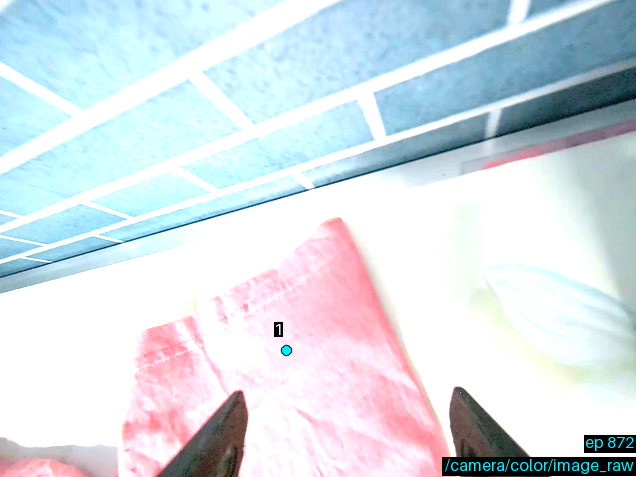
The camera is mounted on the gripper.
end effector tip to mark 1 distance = 7.1 centimeters
